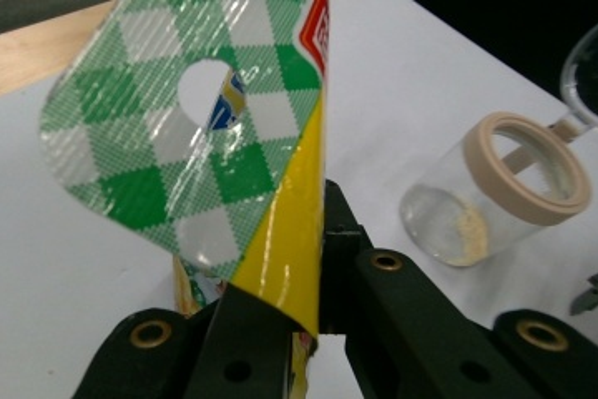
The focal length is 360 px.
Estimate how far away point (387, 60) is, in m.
0.409
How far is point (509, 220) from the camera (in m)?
0.224
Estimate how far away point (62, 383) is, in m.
0.183
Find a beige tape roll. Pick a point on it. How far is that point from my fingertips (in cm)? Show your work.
Where the fingertips would meet: at (298, 206), depth ≈ 11.2 cm
Beige tape roll: at (544, 211), depth ≈ 21.0 cm
Ahead = object depth − fingertip depth = 21.0 − 11.2 = 9.8 cm
Right of the fingertips ≈ 15.3 cm
Down from the fingertips ≈ 0.5 cm
Distance = √(ahead² + right² + down²) = √(9.8² + 15.3² + 0.5²) = 18.2 cm
